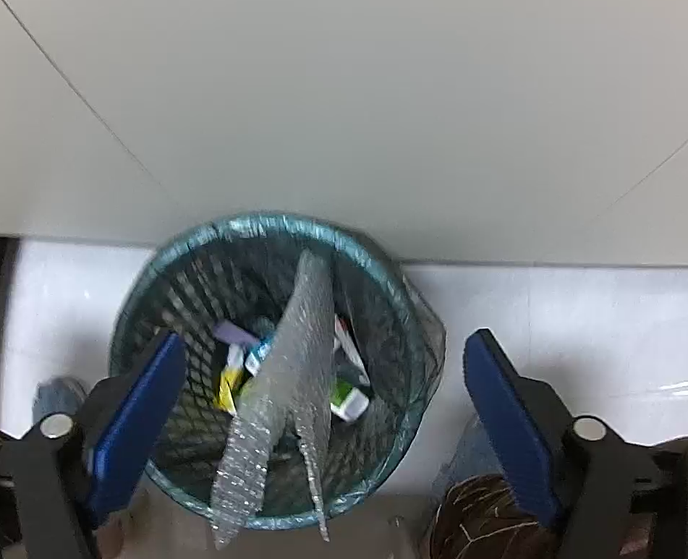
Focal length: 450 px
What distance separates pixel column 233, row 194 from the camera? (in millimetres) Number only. 359
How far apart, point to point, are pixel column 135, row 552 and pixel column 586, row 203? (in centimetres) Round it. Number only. 77
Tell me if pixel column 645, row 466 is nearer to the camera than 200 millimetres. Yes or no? Yes
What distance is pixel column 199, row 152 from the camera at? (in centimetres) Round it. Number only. 29
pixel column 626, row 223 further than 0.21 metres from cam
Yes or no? Yes
